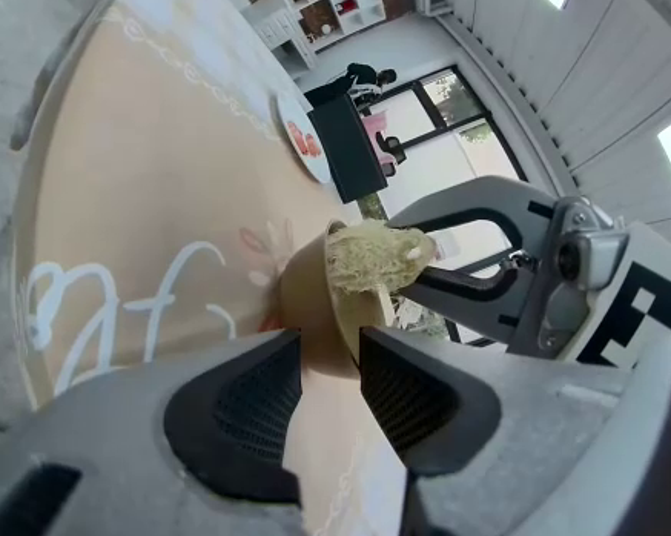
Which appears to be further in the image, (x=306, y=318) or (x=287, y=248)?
(x=287, y=248)

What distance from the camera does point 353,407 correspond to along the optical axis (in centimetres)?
21.1

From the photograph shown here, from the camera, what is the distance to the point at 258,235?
6.03 inches

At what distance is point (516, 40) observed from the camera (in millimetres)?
1327

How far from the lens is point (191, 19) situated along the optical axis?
106 millimetres

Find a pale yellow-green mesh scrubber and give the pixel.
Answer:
(380, 255)

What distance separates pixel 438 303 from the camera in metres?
0.152

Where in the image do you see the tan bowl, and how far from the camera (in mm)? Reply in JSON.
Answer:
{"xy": [306, 295], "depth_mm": 125}

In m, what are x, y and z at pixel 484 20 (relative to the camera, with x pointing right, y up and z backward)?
(1.882, 2.844, -1.495)

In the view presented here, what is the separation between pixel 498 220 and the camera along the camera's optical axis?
121mm

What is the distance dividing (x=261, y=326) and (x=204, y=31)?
10.10 inches

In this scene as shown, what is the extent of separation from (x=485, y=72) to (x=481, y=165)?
1.226 m

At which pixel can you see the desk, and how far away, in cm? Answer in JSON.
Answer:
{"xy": [148, 212], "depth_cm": 7.9}

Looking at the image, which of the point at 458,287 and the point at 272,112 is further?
the point at 272,112

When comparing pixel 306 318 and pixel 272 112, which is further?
pixel 272 112

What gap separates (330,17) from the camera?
1963 mm

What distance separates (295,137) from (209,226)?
214 mm

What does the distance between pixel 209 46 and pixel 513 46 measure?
327.8 cm

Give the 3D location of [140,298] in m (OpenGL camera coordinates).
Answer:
(-0.070, -0.015, -0.071)

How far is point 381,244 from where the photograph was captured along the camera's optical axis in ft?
0.436
